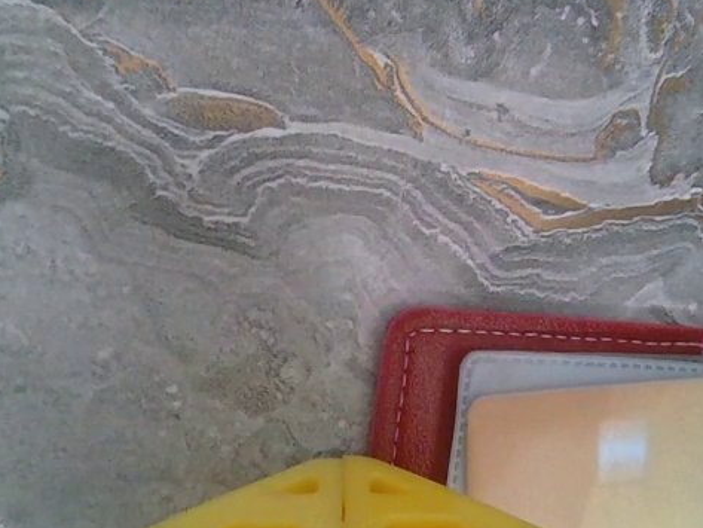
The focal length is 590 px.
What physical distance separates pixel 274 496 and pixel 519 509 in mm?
43

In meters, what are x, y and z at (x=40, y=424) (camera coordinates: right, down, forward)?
(-0.044, 0.023, 0.080)

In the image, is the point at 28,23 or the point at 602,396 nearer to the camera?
the point at 28,23

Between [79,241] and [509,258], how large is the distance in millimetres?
65

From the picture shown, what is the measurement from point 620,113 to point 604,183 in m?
0.012

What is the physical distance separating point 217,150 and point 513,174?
47mm

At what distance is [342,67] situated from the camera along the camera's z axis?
85mm

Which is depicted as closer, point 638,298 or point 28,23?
point 28,23

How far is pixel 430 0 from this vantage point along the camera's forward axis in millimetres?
88

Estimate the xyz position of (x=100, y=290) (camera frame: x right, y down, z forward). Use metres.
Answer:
(-0.035, 0.004, 0.080)

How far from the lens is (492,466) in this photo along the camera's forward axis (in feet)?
0.305

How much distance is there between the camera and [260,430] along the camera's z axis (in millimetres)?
89

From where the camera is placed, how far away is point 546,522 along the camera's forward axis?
95 millimetres

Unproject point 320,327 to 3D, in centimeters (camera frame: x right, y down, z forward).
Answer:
(-0.5, 1.0, 8.9)

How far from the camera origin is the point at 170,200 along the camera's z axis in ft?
0.266

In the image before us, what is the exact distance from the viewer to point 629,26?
9.7 centimetres

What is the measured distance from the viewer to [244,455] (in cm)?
8.8

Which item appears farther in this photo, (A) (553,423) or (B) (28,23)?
(A) (553,423)

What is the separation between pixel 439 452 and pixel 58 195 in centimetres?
6.9

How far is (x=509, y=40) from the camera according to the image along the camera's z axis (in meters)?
0.092
